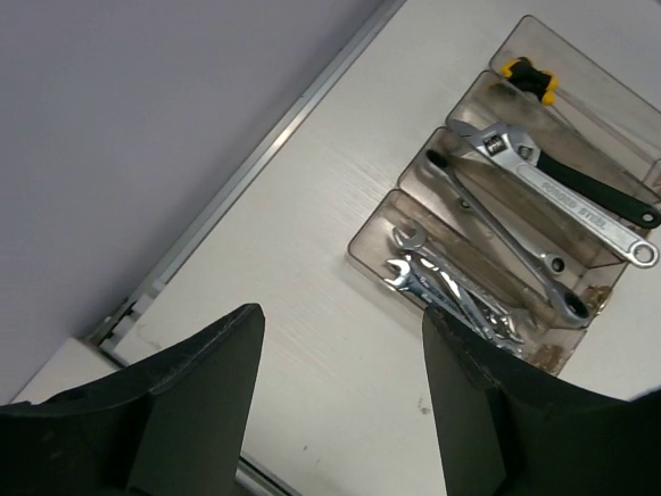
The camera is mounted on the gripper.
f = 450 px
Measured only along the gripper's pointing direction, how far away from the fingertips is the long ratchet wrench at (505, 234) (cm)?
About 21.6 centimeters

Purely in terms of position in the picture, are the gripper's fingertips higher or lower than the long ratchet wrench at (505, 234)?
Lower

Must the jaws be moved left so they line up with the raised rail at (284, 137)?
Yes

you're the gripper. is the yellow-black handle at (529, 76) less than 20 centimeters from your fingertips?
No

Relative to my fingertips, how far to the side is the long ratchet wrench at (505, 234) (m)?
0.147 meters to the right

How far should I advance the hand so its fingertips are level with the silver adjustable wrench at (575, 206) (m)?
About 0.238 meters

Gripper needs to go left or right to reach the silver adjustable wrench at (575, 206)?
Right

